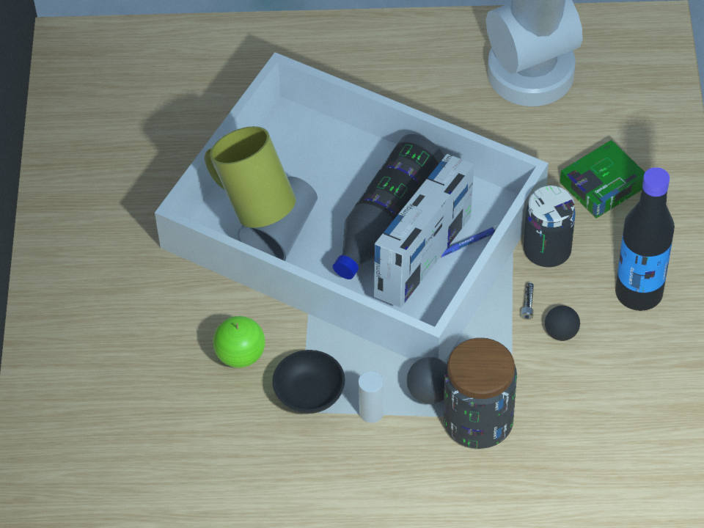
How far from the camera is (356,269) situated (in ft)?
8.574

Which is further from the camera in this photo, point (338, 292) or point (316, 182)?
point (316, 182)

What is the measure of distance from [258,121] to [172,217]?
0.235 meters

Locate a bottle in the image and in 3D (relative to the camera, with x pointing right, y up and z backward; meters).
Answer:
(646, 246), at (0.351, 0.021, -2.507)

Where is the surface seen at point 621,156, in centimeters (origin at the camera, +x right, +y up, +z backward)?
(34.9, 13.9, -272.6)

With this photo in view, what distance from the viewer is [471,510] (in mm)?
2459

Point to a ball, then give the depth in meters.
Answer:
(427, 380), 2.503 meters

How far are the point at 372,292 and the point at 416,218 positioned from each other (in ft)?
0.424

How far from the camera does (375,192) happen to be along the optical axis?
264.7cm

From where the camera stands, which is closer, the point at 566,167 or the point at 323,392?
the point at 323,392

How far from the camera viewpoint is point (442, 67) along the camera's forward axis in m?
2.856

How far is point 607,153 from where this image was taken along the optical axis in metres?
2.729

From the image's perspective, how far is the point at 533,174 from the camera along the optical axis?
265.1 cm

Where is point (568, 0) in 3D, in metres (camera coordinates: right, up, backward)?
(0.282, 0.343, -2.741)

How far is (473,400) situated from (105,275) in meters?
0.534

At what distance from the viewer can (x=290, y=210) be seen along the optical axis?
2.613 meters

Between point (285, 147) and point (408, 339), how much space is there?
0.370m

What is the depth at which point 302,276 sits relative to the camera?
2.567 metres
